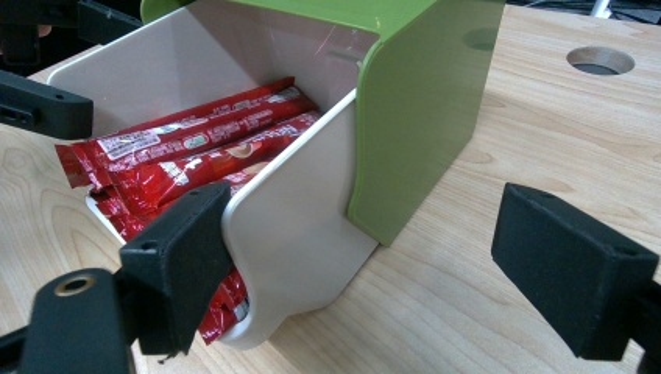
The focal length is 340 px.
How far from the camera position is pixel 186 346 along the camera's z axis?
6.8 centimetres

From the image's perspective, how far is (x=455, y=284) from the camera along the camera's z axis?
0.599 ft

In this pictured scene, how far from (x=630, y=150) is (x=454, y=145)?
121 mm

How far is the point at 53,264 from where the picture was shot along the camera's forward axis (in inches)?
8.89

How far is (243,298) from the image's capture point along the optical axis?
10.5 centimetres

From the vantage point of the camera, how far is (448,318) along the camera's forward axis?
171 mm

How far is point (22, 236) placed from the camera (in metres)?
0.245

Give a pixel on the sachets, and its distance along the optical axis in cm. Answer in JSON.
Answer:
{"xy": [194, 156], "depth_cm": 17.1}

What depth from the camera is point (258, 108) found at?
0.677 ft

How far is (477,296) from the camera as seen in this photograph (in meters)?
0.176

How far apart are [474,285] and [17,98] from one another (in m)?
0.232

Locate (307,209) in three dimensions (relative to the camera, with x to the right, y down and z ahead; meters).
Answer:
(-0.007, 0.007, 0.103)

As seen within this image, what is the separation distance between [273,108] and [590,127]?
0.751 feet

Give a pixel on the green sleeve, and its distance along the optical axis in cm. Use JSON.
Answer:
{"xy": [421, 102], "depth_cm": 14.9}

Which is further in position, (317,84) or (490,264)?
(317,84)

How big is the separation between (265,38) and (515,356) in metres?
0.224

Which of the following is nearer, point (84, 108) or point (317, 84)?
point (84, 108)

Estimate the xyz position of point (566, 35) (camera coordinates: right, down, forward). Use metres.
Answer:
(0.235, -0.151, 0.334)

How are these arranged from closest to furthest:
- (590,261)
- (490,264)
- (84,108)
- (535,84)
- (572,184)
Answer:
(590,261)
(84,108)
(490,264)
(572,184)
(535,84)
